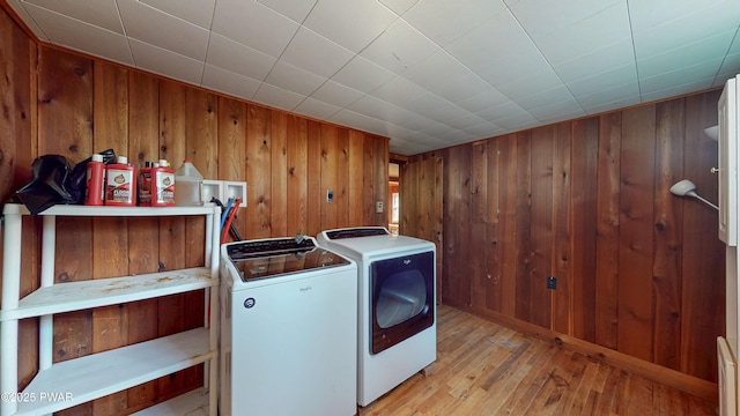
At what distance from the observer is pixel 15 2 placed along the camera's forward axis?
3.13ft

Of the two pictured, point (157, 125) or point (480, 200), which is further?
point (480, 200)

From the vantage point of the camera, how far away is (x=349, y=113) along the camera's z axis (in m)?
2.10

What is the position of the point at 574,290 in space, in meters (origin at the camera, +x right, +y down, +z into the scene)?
(1.82, 0.74, 2.19)

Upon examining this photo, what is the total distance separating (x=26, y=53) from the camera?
1113 mm

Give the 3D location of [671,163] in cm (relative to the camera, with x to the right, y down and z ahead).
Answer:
(214, -32, 175)

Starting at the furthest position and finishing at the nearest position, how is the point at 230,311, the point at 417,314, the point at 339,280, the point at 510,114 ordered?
the point at 510,114
the point at 417,314
the point at 339,280
the point at 230,311

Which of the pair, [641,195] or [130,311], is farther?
[641,195]

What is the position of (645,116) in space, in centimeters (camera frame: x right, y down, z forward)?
(206, -69, 184)

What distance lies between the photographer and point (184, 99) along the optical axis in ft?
5.24

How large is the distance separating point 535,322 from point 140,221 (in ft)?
10.8

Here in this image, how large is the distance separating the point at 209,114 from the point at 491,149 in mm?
2666

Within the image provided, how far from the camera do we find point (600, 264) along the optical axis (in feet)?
6.71

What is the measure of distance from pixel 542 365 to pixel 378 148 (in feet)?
7.98

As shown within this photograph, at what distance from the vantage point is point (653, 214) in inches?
71.4

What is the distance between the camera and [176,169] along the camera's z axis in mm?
1567

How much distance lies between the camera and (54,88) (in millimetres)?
1243

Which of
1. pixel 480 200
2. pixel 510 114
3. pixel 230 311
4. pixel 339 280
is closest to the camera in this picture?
pixel 230 311

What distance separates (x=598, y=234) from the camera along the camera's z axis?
6.76 feet

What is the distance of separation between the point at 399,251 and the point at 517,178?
1699 millimetres

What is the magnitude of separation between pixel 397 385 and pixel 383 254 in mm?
928

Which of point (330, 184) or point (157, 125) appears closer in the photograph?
point (157, 125)

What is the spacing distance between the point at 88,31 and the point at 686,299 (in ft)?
12.4
